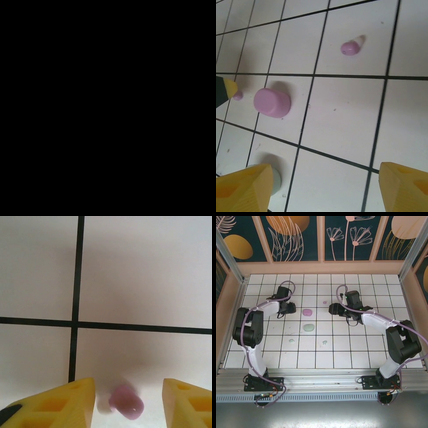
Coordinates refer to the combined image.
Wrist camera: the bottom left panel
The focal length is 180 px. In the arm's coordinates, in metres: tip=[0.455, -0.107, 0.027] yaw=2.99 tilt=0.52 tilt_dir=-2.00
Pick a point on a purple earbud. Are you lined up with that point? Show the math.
Purple earbud: pixel (127, 406)
Spot straight below the gripper: (123, 377)
Offset right in the image ≈ 0.000 m
Offset up in the image ≈ -0.016 m
Image right, in the arm's axes = (cos(yaw), sin(yaw)) = (cos(2.99), sin(2.99)) = (-0.989, 0.151)
Image up, in the arm's axes = (-sin(yaw), cos(yaw)) = (-0.151, -0.989)
Move = offset right * image right + offset up * image up = 0.000 * (-0.989, 0.151) + (-0.016) * (-0.151, -0.989) = (0.002, 0.016) m
Target = tip + move = (0.455, -0.107) + (0.002, 0.016) = (0.457, -0.091) m
Distance to move = sqrt(0.002^2 + 0.016^2) = 0.016 m
Lined up (within 0.02 m)? 0.016 < 0.02, so yes
